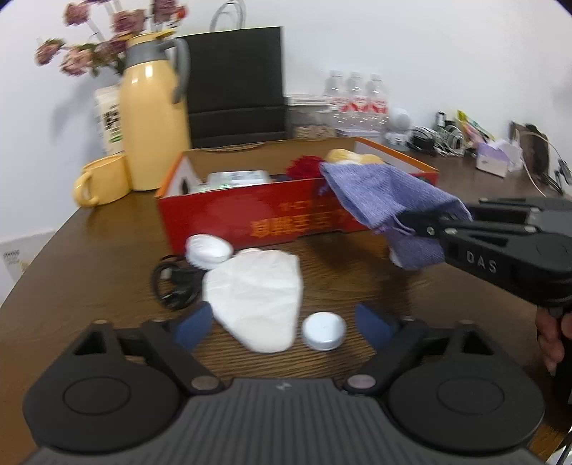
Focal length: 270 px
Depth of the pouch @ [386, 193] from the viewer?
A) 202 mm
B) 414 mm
A
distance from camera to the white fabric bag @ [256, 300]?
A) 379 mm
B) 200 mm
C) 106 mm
B
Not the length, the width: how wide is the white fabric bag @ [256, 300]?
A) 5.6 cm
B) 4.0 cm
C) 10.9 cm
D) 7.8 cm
D
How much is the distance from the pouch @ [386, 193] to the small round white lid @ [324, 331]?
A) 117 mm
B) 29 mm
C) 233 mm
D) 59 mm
A
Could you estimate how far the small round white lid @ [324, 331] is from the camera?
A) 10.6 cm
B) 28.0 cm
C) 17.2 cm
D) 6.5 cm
C
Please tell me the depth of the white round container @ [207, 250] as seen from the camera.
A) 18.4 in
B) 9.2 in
B
